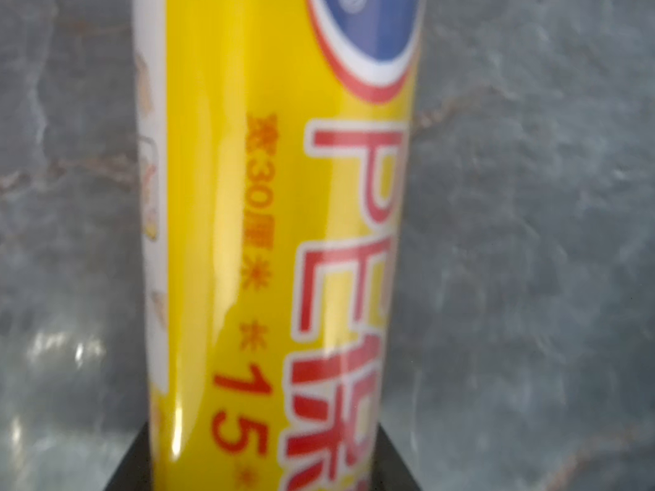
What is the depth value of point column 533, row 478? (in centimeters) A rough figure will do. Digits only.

14

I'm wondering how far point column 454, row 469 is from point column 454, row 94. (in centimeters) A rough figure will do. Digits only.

10

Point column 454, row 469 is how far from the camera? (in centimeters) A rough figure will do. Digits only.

13

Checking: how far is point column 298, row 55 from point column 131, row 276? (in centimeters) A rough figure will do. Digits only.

6

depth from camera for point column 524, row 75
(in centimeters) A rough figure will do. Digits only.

10

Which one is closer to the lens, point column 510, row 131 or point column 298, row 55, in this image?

point column 298, row 55

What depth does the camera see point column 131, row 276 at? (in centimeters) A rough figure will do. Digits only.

9

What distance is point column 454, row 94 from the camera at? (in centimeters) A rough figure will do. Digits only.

10

